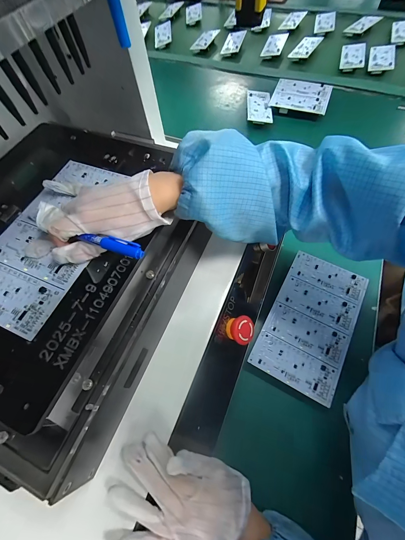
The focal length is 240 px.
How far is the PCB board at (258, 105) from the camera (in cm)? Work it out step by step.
Endpoints: (259, 91), (259, 124)
True size ~ 7.8 cm
Apparent size = 124 - 91 = 33 px
Depth = focal length * true size / apparent size = 240 * 7.8 / 33 = 56.7 cm
